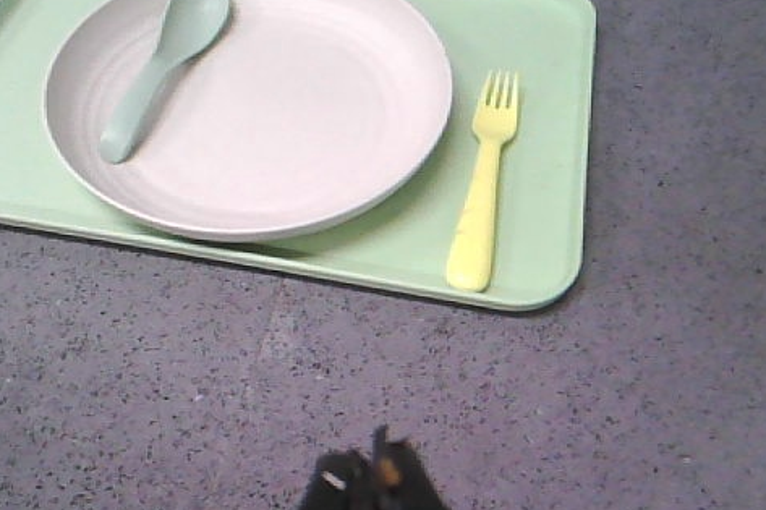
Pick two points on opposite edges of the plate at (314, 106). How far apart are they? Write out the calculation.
Real size ≈ 21.9 cm
Edges: (48, 125), (451, 74)
Size in pixels = sqrt((451 - 48)^2 + (125 - 74)^2) = 406 px
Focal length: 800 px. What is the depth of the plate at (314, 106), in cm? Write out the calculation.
Distance from the camera = focal length * real size / size in pixels = 800 * 21.9 / 406 = 43.2 cm
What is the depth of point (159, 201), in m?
0.425
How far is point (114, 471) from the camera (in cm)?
34.3
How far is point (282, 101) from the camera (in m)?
0.470
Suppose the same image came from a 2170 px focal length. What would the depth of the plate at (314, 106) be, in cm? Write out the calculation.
Distance from the camera = focal length * real size / size in pixels = 2170 * 21.9 / 406 = 117.1 cm
